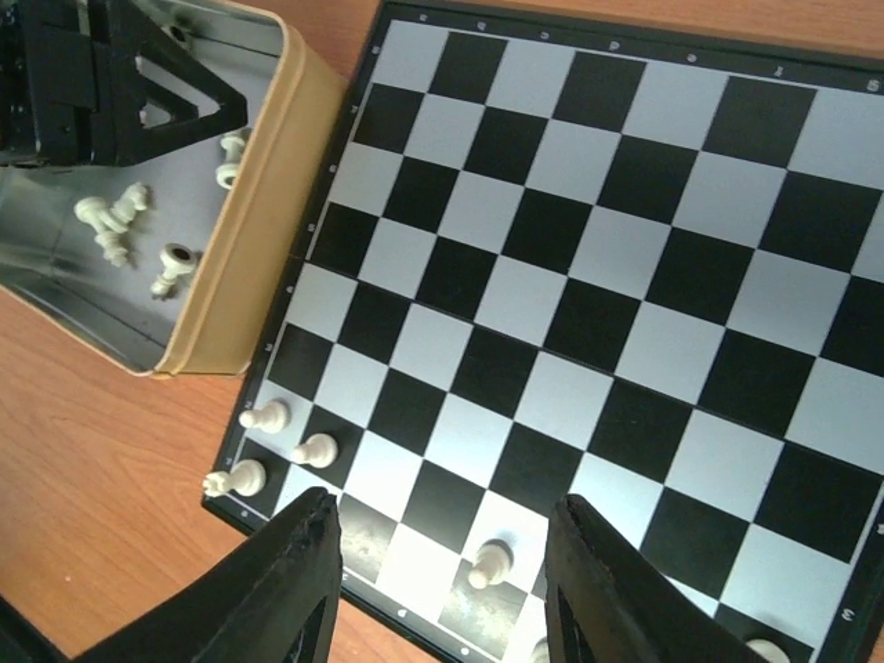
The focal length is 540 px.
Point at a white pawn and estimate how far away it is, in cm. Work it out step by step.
Position in the image: (489, 560)
Edge pixels: (482, 589), (501, 542)
Size in the image = √((501 − 482)² + (589 − 542)²) = 51 px
Actual size ≈ 2.1 cm
Depth = focal length × actual size ÷ size in the image = 540 × 2.1 ÷ 51 = 22.2 cm
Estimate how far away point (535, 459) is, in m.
0.225
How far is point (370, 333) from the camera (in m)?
0.257
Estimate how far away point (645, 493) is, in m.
0.209
